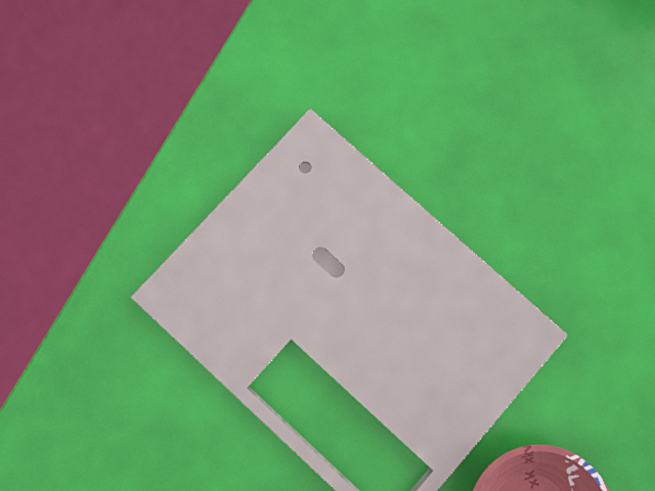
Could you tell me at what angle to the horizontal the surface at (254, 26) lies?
0°
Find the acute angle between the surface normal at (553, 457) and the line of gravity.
49°
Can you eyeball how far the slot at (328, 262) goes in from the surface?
0.4cm
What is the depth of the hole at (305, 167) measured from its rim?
0.3cm
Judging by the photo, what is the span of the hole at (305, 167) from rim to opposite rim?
0.8cm
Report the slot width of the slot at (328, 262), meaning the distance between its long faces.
1.0cm
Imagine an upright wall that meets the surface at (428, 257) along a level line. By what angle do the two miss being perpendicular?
0°
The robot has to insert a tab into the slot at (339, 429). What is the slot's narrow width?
3.9cm
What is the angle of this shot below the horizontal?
83°
